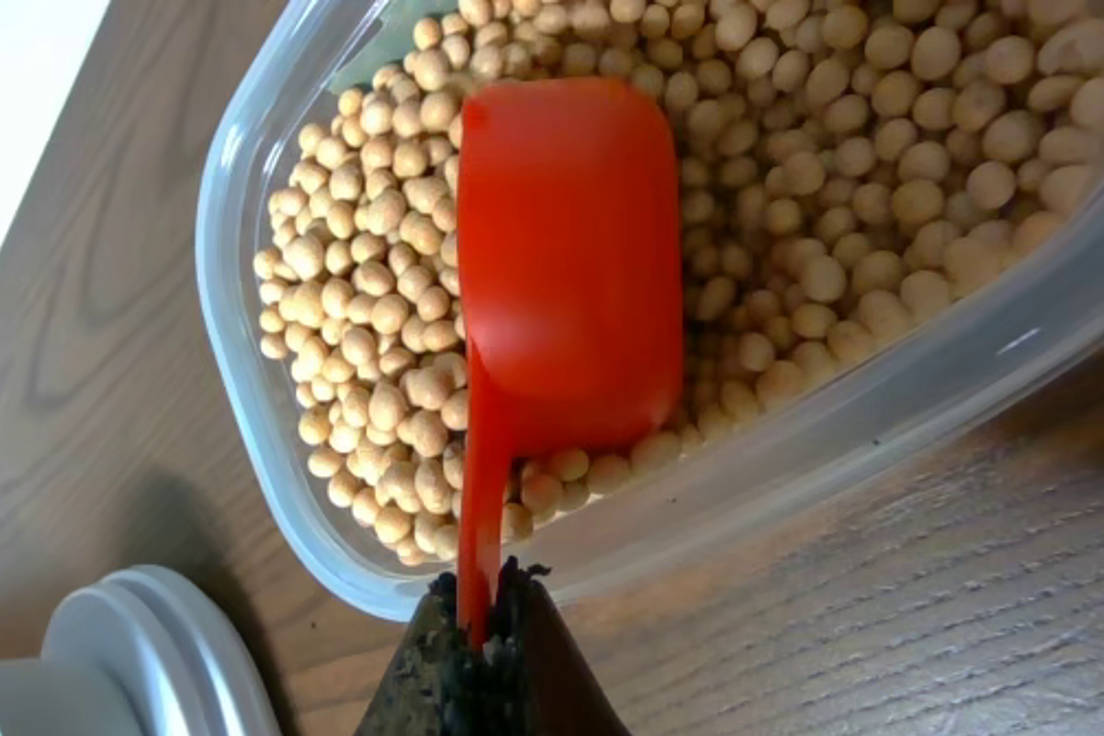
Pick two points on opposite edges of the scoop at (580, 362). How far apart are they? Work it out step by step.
Real size ≈ 3.1 cm
Edge pixels: (468, 362), (681, 362)
Size in pixels = 681 - 468 = 213 px
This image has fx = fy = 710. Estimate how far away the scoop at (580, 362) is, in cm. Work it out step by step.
Depth = focal length × real size / size in pixels = 710 × 3.1 / 213 = 10.3 cm
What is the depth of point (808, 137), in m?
0.119
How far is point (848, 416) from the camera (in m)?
0.083
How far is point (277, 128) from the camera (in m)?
0.150
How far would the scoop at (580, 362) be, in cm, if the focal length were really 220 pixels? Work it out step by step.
Depth = focal length × real size / size in pixels = 220 × 3.1 / 213 = 3.2 cm
